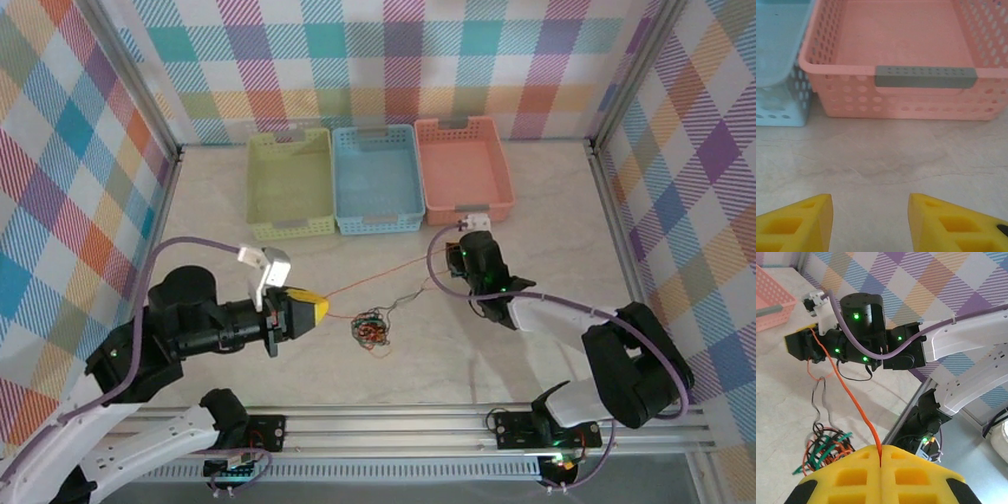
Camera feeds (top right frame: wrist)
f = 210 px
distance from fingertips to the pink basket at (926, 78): 110 mm
